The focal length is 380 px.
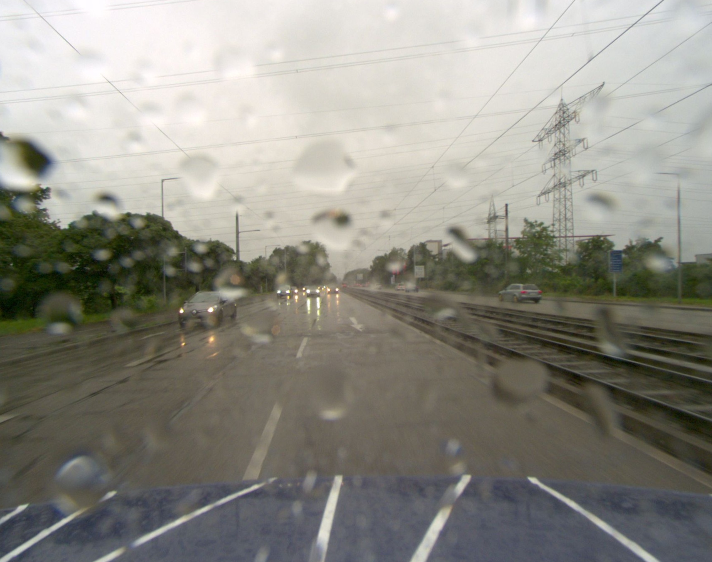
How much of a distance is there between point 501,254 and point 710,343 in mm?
46545

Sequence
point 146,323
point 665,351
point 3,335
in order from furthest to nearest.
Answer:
point 146,323, point 3,335, point 665,351

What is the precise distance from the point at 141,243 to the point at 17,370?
44.6 ft

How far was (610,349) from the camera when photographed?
962 centimetres

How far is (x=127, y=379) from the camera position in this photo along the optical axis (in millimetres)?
7032

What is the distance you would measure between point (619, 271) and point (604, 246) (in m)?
4.75

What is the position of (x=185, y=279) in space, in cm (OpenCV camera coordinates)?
(-1346, -4, 2915)

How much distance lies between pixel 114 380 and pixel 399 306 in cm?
2229

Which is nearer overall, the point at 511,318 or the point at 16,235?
the point at 511,318

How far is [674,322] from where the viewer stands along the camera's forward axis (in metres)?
15.6

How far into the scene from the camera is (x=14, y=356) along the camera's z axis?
9104 millimetres

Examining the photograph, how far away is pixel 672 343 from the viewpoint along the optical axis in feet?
34.4

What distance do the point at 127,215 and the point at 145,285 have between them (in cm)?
563

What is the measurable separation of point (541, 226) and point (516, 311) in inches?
1143

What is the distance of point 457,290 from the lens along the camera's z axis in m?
66.5

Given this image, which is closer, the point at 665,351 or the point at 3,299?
the point at 665,351

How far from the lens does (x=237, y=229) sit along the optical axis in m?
45.5

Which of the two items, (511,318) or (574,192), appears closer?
(511,318)

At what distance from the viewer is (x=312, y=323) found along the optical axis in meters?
15.3

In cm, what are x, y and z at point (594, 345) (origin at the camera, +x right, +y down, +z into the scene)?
(623, 171, 1021)

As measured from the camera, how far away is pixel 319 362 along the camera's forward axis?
7.93 meters

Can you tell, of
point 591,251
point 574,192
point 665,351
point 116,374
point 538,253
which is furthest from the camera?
point 574,192

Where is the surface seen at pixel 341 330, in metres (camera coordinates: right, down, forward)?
(-0.57, 1.80, 13.56)
